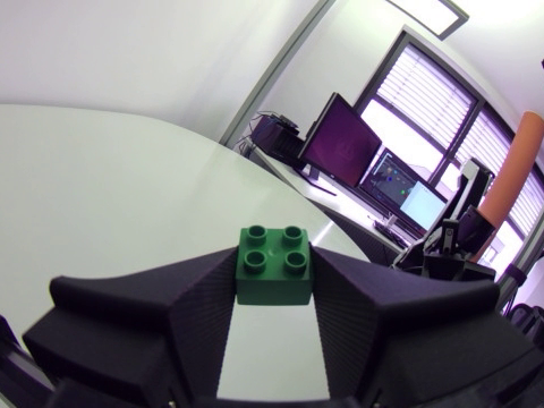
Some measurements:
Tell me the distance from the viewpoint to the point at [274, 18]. 109.6 cm
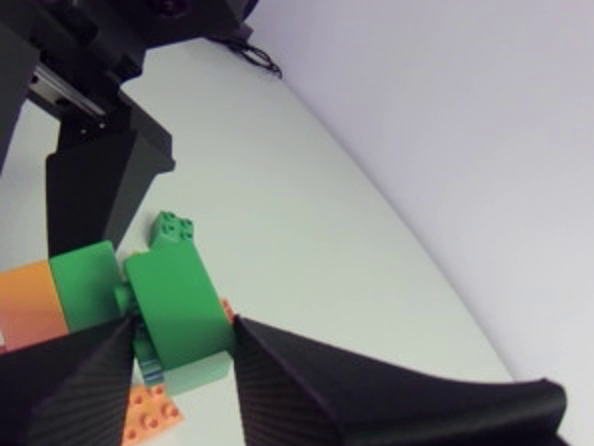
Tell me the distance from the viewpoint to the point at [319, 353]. 8.0 cm
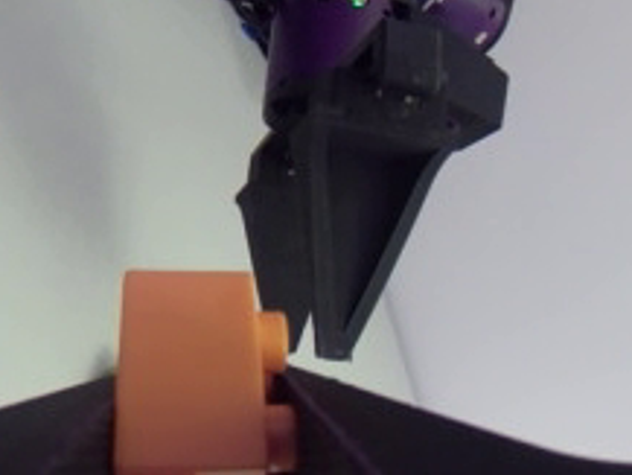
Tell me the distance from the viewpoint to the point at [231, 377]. 10.8 cm
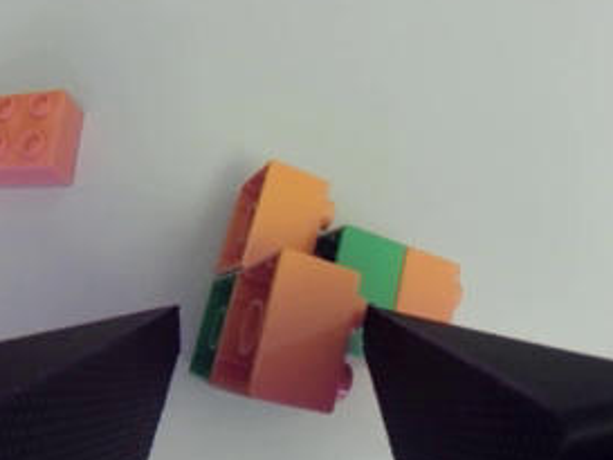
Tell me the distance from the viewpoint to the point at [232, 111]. 18.4 cm
